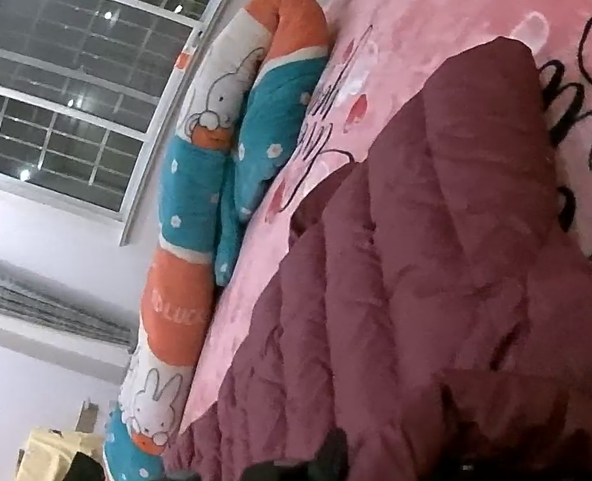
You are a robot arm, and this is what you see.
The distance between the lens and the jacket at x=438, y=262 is 6.1 inches.
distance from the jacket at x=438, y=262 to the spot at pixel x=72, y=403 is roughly 98.3 inches
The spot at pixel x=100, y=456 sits 63.8 inches from the camera.
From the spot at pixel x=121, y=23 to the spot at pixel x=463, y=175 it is 93.1 inches.
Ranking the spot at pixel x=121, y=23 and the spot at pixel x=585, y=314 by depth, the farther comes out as the spot at pixel x=121, y=23.
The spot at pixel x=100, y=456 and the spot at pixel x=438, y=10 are 71.3 inches apart.
